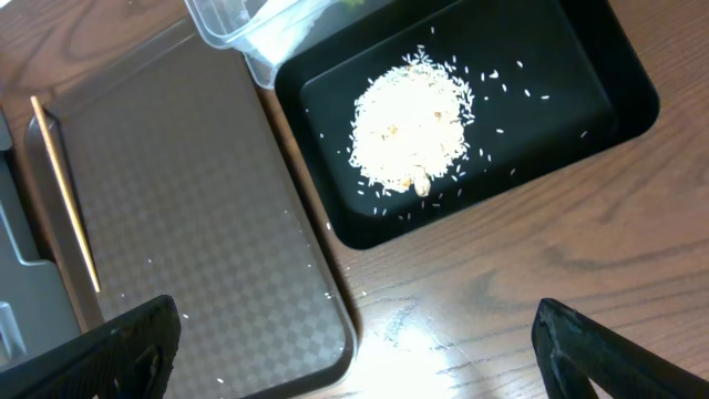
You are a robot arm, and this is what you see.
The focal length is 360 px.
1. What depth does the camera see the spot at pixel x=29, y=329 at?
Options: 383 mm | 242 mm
383 mm
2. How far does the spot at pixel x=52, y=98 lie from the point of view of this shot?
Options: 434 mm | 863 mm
434 mm
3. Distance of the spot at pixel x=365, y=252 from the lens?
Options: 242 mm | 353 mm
353 mm
